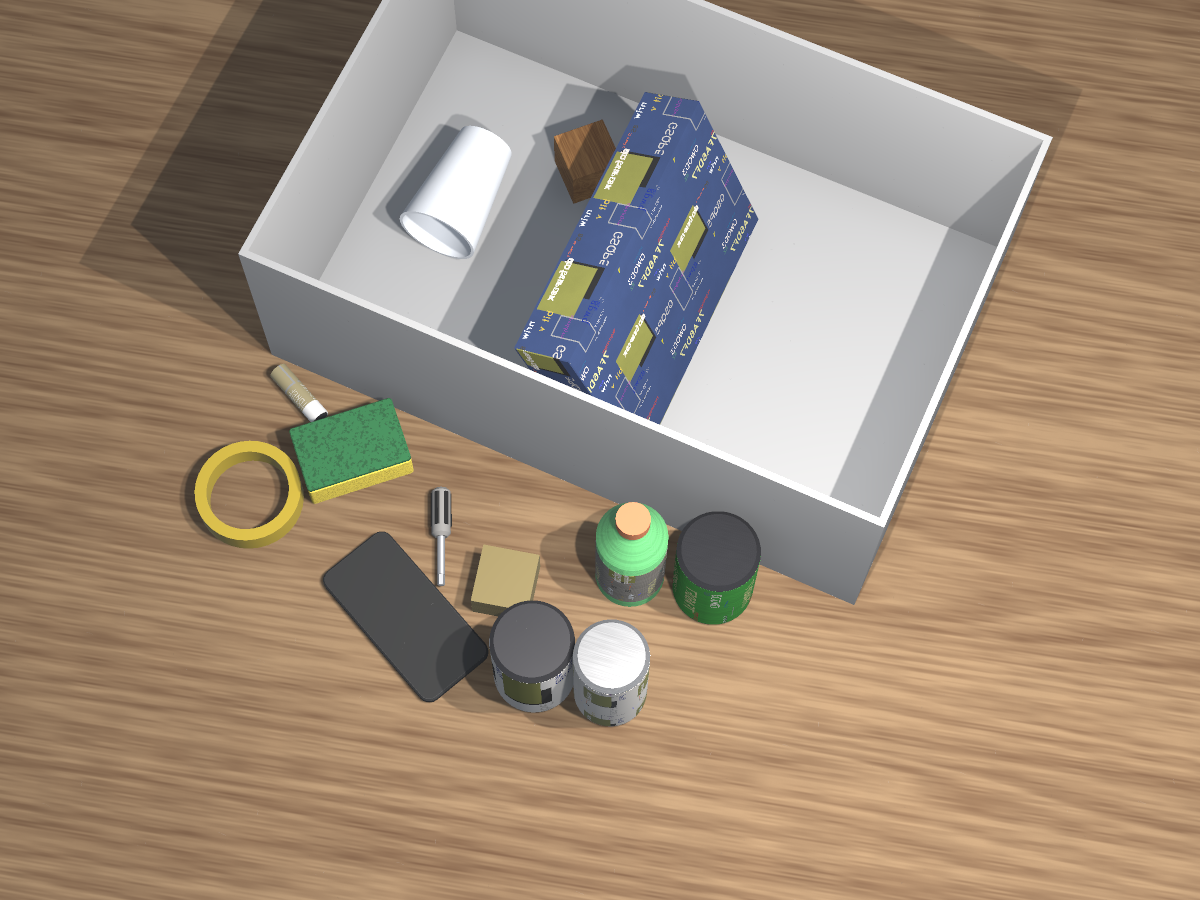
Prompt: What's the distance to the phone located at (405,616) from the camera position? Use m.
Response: 2.03

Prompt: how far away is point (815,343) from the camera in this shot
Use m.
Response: 2.14

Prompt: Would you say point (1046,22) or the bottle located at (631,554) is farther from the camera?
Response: point (1046,22)

